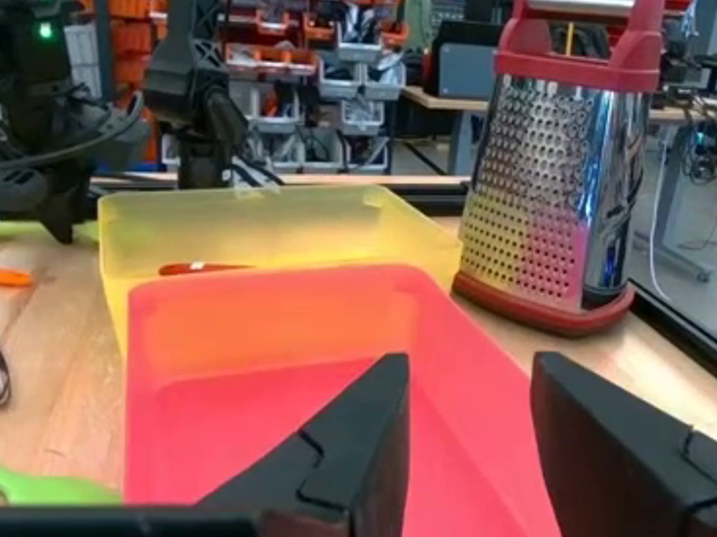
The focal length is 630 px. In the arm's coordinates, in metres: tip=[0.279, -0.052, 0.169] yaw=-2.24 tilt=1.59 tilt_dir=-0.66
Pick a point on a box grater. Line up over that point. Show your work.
Box grater: pixel (557, 165)
Going straight down, the gripper lands: below the picture
Offset right in the picture ~ 0.102 m
Offset up in the picture ~ 0.383 m
Picture right, in the arm's axes = (cos(yaw), sin(yaw)) = (cos(-2.24), sin(-2.24)) = (-0.620, -0.784)
Picture up, in the arm's axes = (-sin(yaw), cos(yaw)) = (0.784, -0.620)
Move = offset right * picture right + offset up * picture up = 0.102 * (-0.620, -0.784) + 0.383 * (0.784, -0.620) = (0.237, -0.317) m
Goal = tip + move = (0.279, -0.052) + (0.237, -0.317) = (0.516, -0.369) m
Length of the move = sqrt(0.237**2 + (-0.317)**2) = 0.396 m
Lined up before moving (within 0.02 m)? 0.396 >= 0.02, so no
